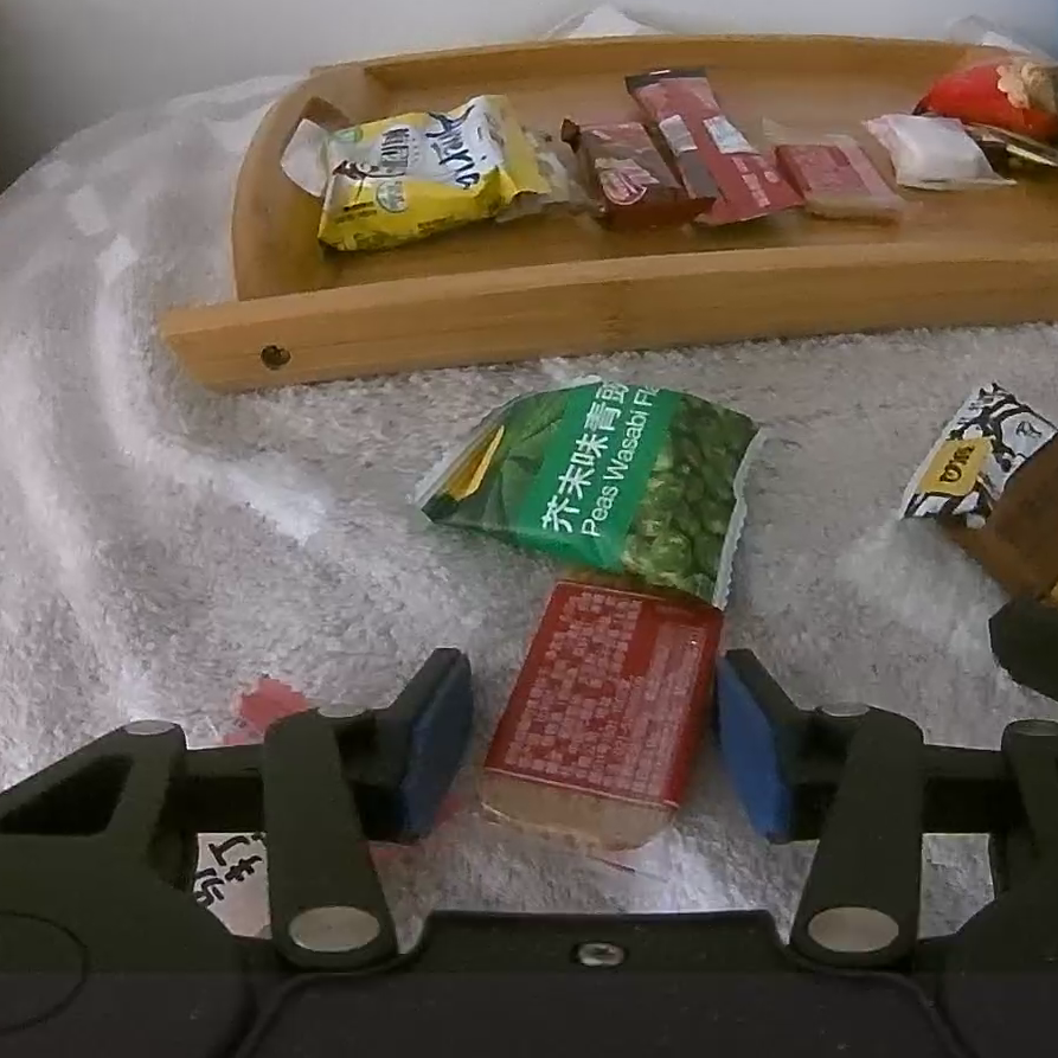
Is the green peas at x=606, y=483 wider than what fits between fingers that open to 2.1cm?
Yes
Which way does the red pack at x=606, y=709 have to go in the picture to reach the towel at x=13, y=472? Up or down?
Up
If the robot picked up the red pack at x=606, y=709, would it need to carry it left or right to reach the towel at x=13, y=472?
Left
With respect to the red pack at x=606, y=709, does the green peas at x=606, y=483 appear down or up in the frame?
Up
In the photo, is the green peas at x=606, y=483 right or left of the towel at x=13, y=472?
Right
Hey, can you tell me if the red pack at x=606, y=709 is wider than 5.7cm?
No
